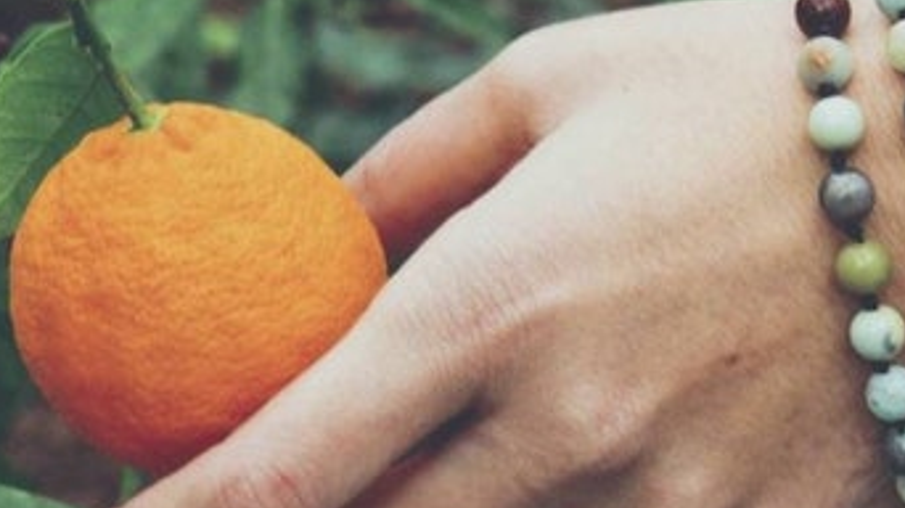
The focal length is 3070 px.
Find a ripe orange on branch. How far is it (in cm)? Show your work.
Position in the image: (183, 279)
Edges: (41, 387), (329, 168)
Size in pixels = sqrt((329 - 41)**2 + (387 - 168)**2) = 362 px
Real size ~ 5.5 cm
Depth = focal length * real size / size in pixels = 3070 * 5.5 / 362 = 46.6 cm
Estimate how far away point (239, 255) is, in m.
0.468
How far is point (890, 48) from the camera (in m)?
0.494
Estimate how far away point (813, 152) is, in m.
0.490
